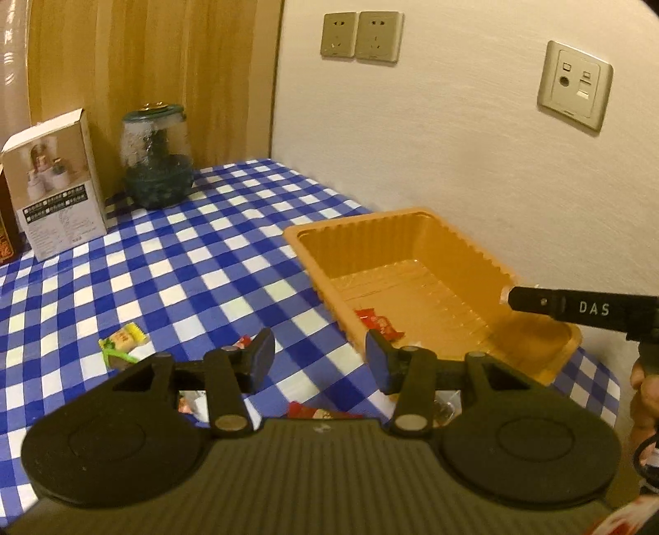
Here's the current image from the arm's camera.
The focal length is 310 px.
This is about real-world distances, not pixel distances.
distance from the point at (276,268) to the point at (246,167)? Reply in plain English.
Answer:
The vector from the point at (276,268) to the point at (246,167) has a length of 34.7 centimeters.
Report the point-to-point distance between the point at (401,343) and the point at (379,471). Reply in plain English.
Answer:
Measured point to point, the point at (401,343) and the point at (379,471) are 25.8 centimeters apart.
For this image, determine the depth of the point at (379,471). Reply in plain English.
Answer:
The camera is separated from the point at (379,471) by 4.6 centimeters.
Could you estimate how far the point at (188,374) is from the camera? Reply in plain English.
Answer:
From the lens, the point at (188,374) is about 8.7 centimeters away.
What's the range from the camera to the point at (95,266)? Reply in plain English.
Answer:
The scene depth at the point at (95,266) is 33.1 centimeters.
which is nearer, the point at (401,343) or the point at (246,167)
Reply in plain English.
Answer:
From the camera's viewpoint, the closer of the point at (401,343) and the point at (246,167) is the point at (401,343).
